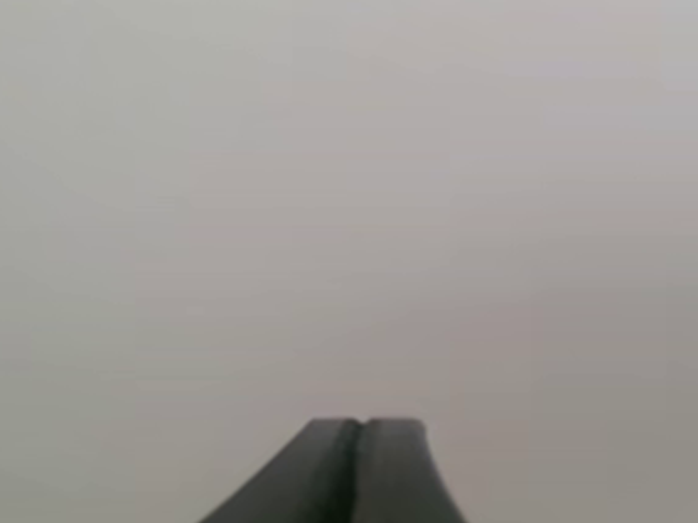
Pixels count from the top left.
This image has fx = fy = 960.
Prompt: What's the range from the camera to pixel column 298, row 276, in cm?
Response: 46.7 centimetres

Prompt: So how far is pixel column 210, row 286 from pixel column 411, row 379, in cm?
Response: 10.8 centimetres

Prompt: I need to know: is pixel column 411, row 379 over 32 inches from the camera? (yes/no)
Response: no

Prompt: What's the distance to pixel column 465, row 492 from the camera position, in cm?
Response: 48.8 centimetres

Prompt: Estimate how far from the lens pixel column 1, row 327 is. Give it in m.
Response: 0.471 metres

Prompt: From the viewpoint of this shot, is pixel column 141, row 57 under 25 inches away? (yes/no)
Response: yes

